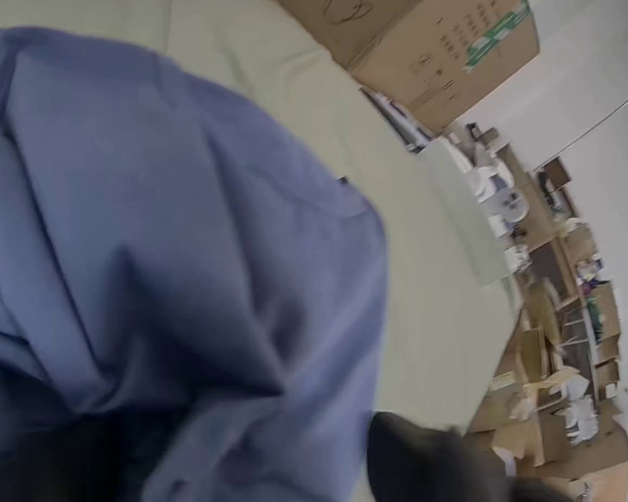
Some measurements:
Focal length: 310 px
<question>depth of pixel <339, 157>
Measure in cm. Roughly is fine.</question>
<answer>32</answer>
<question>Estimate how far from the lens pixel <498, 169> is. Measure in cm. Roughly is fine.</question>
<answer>87</answer>
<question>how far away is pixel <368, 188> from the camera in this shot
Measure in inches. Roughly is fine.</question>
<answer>13</answer>
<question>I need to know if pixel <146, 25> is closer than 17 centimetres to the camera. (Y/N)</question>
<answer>N.</answer>
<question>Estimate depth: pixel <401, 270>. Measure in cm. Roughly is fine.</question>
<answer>30</answer>
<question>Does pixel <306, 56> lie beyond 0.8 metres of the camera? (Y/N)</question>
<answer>N.</answer>
